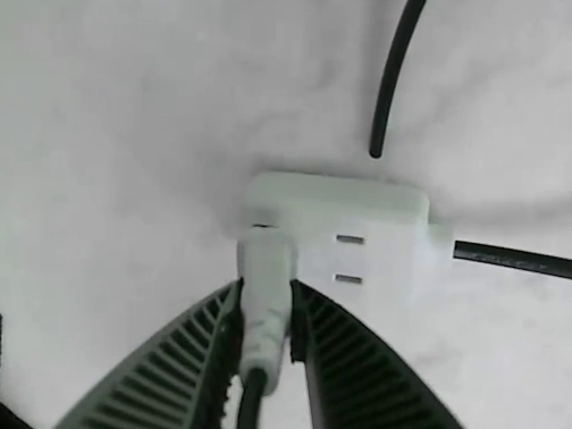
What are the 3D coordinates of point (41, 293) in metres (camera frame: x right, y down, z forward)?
(-0.093, 0.030, 0.197)

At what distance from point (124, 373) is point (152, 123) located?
3.06 inches

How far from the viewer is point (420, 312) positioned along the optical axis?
15.6 cm

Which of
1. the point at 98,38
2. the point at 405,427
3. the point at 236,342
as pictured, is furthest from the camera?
the point at 98,38

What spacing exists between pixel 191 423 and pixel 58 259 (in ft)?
0.402

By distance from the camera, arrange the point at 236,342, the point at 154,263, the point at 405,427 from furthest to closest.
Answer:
the point at 154,263 → the point at 236,342 → the point at 405,427

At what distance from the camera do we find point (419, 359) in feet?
0.541

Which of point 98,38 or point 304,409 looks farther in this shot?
point 304,409

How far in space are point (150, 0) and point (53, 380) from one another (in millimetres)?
169

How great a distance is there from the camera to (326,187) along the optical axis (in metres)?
0.135

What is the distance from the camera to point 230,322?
0.366ft

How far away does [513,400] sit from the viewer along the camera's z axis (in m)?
0.163

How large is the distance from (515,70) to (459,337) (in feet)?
0.265

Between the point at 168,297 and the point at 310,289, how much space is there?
7.5 centimetres

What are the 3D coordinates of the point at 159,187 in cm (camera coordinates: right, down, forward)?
(-3.9, -0.8, 15.9)

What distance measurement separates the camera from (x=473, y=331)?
0.154 meters

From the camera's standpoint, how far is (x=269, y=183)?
5.45 inches

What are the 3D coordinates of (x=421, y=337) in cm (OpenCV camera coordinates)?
(4.2, 3.8, 16.0)

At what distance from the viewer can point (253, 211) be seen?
0.448 ft

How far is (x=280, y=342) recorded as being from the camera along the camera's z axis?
4.37 inches

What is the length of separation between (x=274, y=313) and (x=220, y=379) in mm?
21

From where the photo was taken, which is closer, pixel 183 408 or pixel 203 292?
pixel 183 408

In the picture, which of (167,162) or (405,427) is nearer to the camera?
(405,427)
